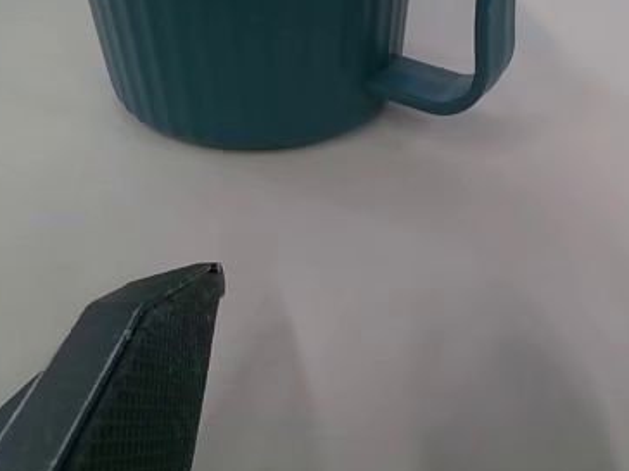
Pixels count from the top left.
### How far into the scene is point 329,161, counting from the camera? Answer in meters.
0.170 meters.

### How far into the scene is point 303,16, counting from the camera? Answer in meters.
0.144 meters.

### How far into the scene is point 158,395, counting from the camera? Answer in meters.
0.076 meters.

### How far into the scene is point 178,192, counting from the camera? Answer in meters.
0.162 meters.

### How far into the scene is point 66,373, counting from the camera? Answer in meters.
0.068 meters.

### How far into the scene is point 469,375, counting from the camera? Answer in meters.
0.117 meters.

